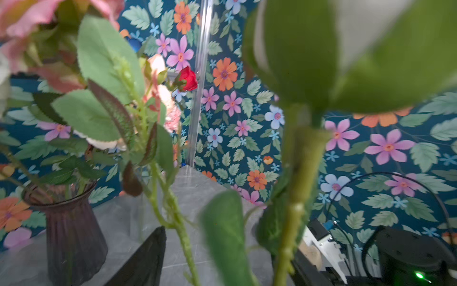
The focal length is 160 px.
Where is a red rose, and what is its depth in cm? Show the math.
Position in the image: (188, 74)
Opposite edges: (178, 79), (195, 78)
Size in the image = √((195 − 178)² + (79 − 78)²) = 17 px
True size ≈ 4.5 cm
Distance = focal length × true size ÷ size in the image = 160 × 4.5 ÷ 17 = 42.4 cm
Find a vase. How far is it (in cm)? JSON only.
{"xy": [76, 246], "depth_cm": 31.4}
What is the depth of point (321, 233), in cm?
28.9
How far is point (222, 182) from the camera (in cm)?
80.3
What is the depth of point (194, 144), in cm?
83.5
